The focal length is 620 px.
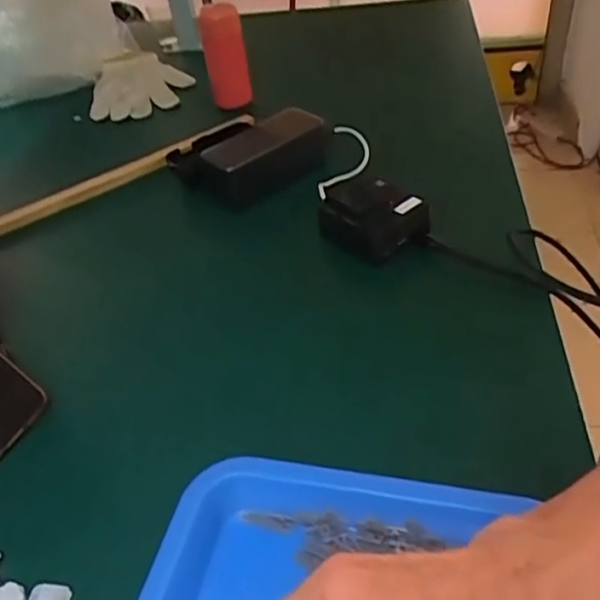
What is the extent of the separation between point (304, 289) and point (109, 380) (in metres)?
0.271

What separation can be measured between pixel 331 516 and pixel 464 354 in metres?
0.276

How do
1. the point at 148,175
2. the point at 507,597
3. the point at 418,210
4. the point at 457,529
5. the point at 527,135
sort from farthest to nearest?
the point at 527,135
the point at 148,175
the point at 418,210
the point at 457,529
the point at 507,597

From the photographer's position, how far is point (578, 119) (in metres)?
1.828

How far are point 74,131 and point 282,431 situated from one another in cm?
47.7

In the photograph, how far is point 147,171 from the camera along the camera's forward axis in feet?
2.187

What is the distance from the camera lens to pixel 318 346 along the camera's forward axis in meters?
0.635

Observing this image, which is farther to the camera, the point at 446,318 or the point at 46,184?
the point at 46,184

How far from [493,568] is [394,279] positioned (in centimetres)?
33.8

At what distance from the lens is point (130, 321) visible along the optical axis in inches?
27.34

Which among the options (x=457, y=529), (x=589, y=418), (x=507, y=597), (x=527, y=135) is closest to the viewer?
(x=507, y=597)

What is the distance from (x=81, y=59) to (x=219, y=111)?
0.285 m

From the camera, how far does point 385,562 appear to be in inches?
8.49

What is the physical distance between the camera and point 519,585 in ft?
0.704

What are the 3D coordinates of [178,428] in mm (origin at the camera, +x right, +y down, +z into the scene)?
(-142, 149, 719)

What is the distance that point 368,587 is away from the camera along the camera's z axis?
0.200 meters

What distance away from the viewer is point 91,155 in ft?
2.607

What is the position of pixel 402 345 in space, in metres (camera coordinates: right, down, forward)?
(0.100, 0.044, 0.601)

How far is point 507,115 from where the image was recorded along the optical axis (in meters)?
2.153

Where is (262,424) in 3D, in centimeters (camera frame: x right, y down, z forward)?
(-4.3, 14.2, 70.4)

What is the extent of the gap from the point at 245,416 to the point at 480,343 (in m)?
0.282

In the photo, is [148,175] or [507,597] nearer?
[507,597]
